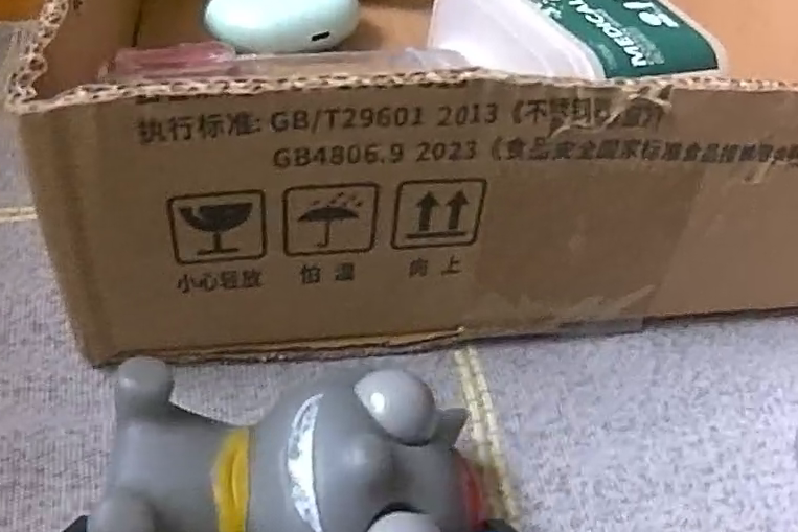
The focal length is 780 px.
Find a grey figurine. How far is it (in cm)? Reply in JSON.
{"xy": [345, 503], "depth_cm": 12.3}
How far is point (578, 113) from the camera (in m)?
0.152
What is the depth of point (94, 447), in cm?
17.9
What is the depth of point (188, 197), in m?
0.158
